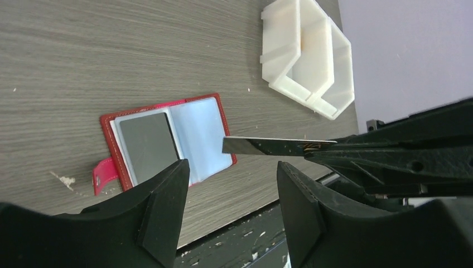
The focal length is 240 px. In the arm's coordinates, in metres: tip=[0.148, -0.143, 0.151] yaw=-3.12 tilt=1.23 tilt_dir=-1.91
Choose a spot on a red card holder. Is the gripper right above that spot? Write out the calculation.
Red card holder: at (110, 170)
Going straight down, the gripper lands at: (137, 172)
Offset right in the image ~ -0.025 m
Offset up in the image ~ 0.001 m
Image right, in the arm's axes = (cos(yaw), sin(yaw)) = (cos(-3.12), sin(-3.12)) = (-1.000, -0.022)
Image up, in the arm's axes = (-sin(yaw), cos(yaw)) = (0.022, -1.000)
Move = offset right * image right + offset up * image up = -0.025 * (-1.000, -0.022) + 0.001 * (0.022, -1.000) = (0.025, 0.000) m
Target = tip + move = (0.148, -0.143) + (0.025, 0.000) = (0.173, -0.143) m
Distance to move = sqrt(0.025**2 + 0.000**2) = 0.025 m
Lined up (within 0.02 m)? 0.025 >= 0.02, so no
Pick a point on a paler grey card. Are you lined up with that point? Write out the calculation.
Paler grey card: at (148, 139)
Going straight down, the gripper lands at: (137, 172)
Offset right in the image ~ 0.008 m
Offset up in the image ~ 0.034 m
Image right, in the arm's axes = (cos(yaw), sin(yaw)) = (cos(-3.12), sin(-3.12)) = (-1.000, -0.022)
Image up, in the arm's axes = (-sin(yaw), cos(yaw)) = (0.022, -1.000)
Move = offset right * image right + offset up * image up = 0.008 * (-1.000, -0.022) + 0.034 * (0.022, -1.000) = (-0.007, -0.034) m
Target = tip + move = (0.148, -0.143) + (-0.007, -0.034) = (0.141, -0.177) m
Distance to move = sqrt((-0.007)**2 + (-0.034)**2) = 0.035 m
Lined up (within 0.02 m)? 0.035 >= 0.02, so no
